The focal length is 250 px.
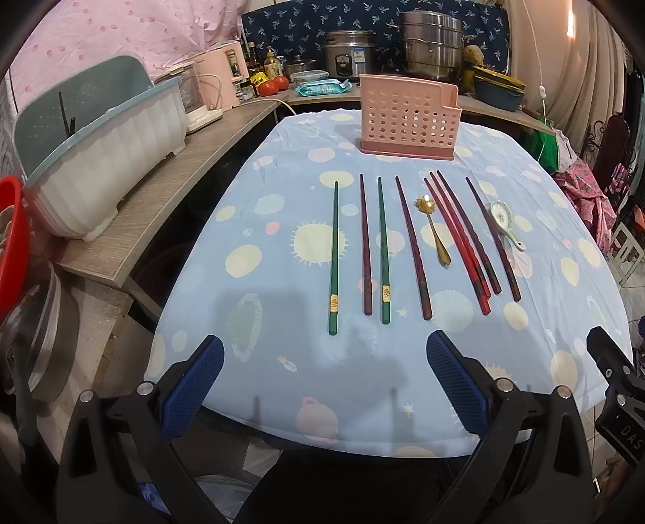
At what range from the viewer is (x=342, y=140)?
1.521ft

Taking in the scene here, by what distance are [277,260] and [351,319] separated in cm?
10.9

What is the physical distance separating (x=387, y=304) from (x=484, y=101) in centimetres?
101.2

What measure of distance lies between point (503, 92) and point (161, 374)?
3.947 ft

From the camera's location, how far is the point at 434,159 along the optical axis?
401 millimetres

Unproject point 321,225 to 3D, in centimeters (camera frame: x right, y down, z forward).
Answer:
(-0.2, -4.5, 30.7)

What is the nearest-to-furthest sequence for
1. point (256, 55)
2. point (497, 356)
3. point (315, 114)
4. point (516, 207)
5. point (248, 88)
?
point (497, 356)
point (516, 207)
point (315, 114)
point (248, 88)
point (256, 55)

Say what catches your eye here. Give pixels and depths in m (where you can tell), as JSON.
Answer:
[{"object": "grey-white dish rack", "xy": [100, 177]}, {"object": "pink perforated utensil holder", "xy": [408, 117], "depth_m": 0.354}, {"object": "gold spoon", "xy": [435, 229], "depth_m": 0.287}, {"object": "white ceramic spoon", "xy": [506, 225], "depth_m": 0.277}]

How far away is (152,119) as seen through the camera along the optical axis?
33.6 cm

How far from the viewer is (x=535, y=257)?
0.240 metres

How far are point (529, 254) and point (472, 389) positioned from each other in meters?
0.290

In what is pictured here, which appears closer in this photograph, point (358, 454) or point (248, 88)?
point (358, 454)

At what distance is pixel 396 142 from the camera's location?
1.292 ft

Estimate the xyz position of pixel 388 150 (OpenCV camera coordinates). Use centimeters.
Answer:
(12.0, -20.2, 41.0)

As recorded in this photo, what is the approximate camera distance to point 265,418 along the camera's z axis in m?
0.170

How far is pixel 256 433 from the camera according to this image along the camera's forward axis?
17.7cm

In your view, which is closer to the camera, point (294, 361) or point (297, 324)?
point (294, 361)

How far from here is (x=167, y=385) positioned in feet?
0.218
